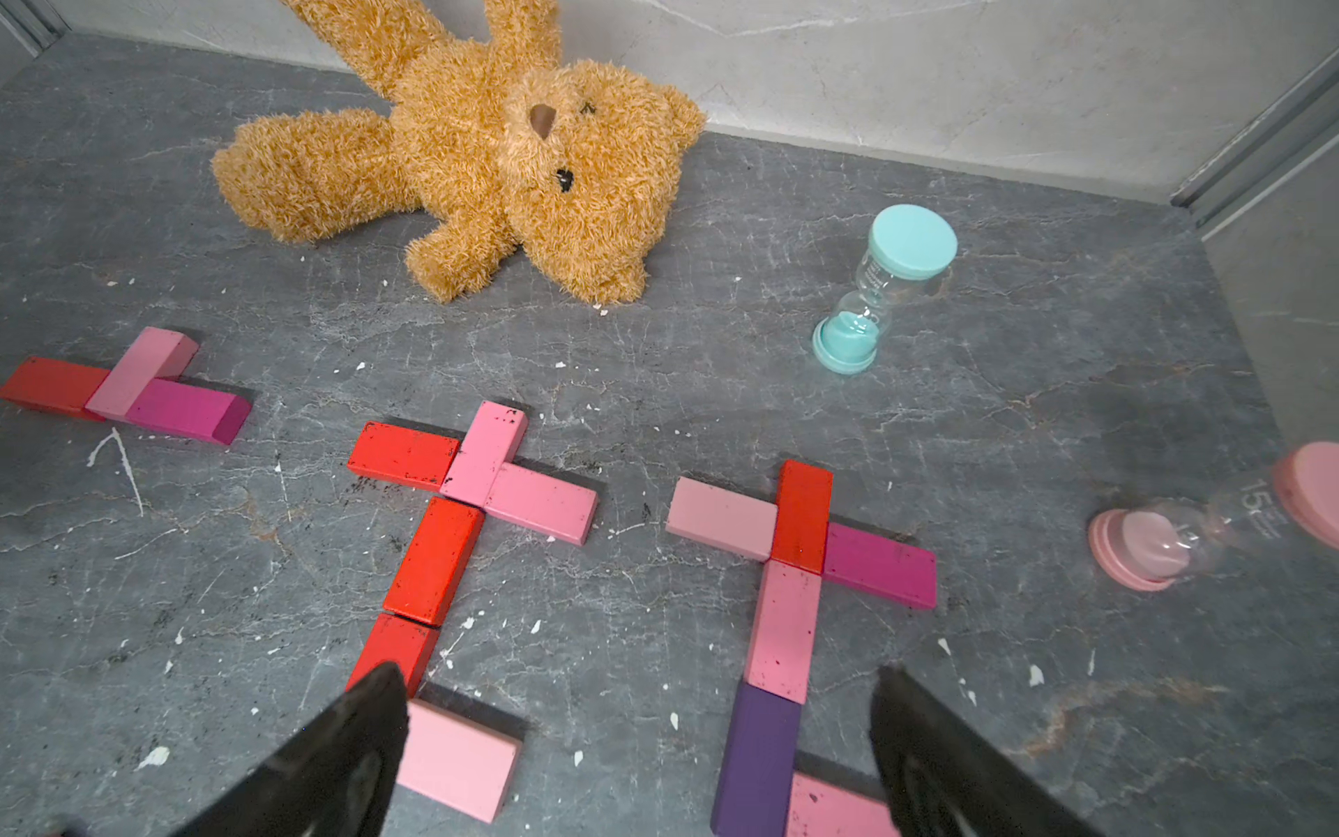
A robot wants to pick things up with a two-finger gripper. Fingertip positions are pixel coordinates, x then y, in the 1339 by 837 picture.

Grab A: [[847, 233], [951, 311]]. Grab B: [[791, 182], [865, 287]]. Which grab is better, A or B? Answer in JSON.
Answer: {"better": "A", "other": "finger_hits_object"}

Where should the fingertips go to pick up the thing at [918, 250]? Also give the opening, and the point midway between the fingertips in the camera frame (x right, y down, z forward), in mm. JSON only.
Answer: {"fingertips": [[838, 250], [941, 307]], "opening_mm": 65, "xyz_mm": [142, -77, 274]}

